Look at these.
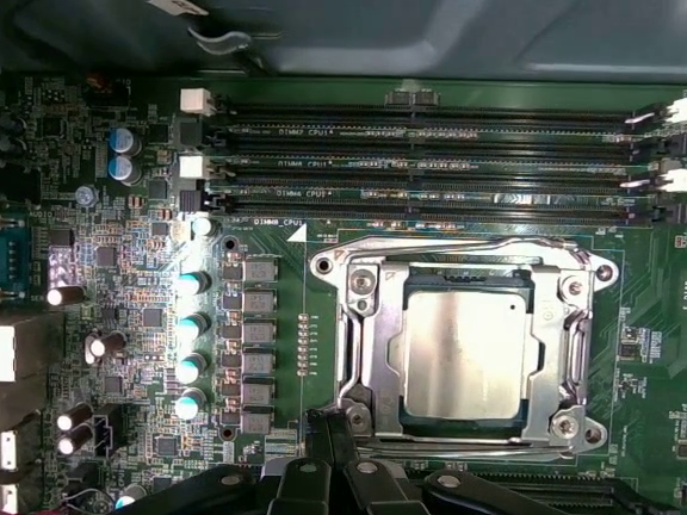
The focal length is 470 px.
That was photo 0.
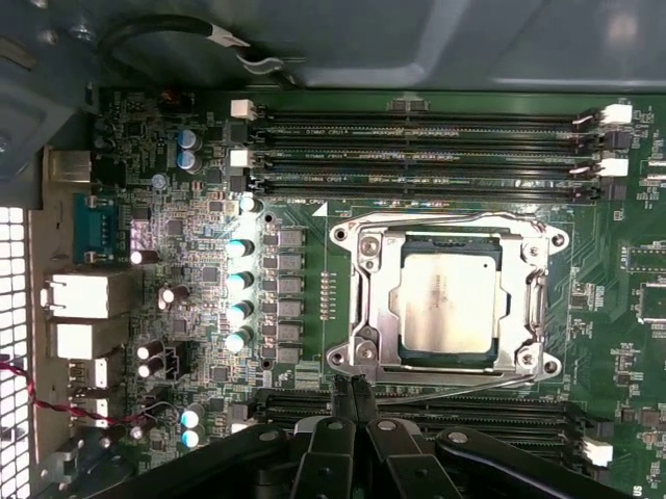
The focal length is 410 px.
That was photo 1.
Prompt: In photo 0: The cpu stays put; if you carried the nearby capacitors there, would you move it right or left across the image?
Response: right

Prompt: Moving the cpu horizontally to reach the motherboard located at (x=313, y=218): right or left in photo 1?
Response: left

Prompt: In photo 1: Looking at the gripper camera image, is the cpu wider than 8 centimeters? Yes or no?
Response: No.

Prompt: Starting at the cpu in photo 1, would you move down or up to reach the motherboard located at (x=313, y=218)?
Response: up

